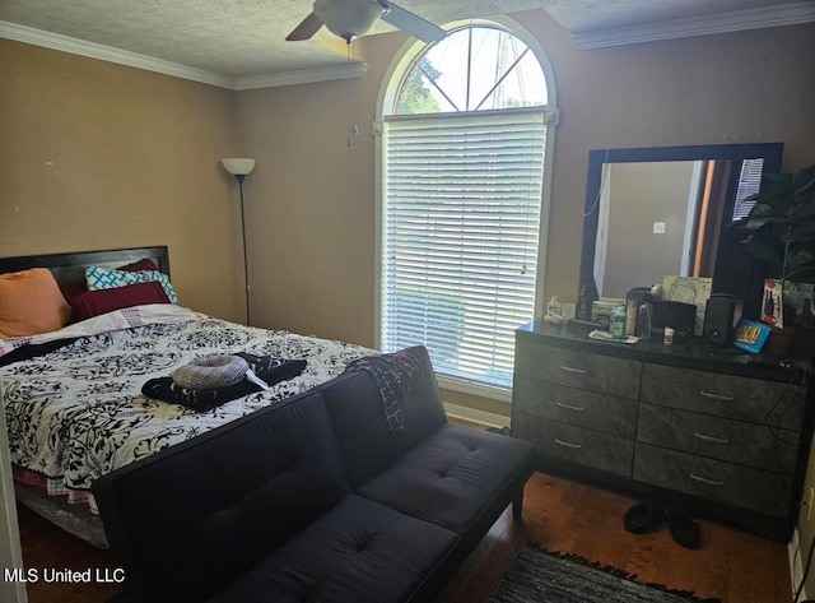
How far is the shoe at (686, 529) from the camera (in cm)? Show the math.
Edge pixels: (684, 512), (684, 547)
True size across the line of sight ≈ 16.4 cm
Apparent size = 547 − 512 = 35 px
Focal length ≈ 520 px
Distance = focal length × true size ÷ apparent size = 520 × 16.4 ÷ 35 = 243.7 cm
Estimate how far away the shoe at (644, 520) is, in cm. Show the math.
Edge pixels: (622, 517), (665, 517)
True size across the line of sight ≈ 20.4 cm
Apparent size = 665 − 622 = 43 px
Distance = focal length × true size ÷ apparent size = 520 × 20.4 ÷ 43 = 246.7 cm
